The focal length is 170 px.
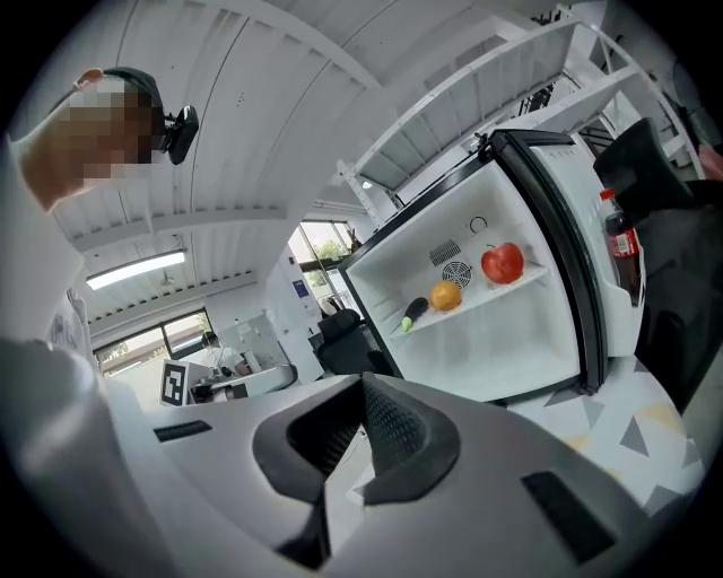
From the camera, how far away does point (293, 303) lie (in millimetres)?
3639

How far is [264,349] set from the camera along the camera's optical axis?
2.64m

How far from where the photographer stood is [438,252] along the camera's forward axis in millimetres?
470

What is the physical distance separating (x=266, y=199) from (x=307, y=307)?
2529 mm

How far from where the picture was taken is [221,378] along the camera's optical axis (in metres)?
0.17

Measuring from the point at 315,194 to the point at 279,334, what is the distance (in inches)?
99.36

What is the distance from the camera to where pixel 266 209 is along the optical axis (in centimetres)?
199.7

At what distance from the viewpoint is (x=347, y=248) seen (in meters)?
5.41

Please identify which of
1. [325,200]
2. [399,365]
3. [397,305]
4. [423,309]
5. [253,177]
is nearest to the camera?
[399,365]

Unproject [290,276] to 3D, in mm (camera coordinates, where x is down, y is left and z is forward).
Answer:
(-315, 1738, 3956)

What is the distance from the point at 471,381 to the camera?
0.38m

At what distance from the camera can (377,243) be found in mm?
351

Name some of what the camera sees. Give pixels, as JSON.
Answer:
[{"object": "cola bottle", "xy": [615, 244]}]

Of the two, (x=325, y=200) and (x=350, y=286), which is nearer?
(x=350, y=286)

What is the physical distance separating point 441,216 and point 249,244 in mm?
3014

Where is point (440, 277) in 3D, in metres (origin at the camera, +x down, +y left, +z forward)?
(-0.035, -0.231, 0.483)

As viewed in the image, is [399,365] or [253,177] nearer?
[399,365]

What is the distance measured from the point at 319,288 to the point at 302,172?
10.027 ft
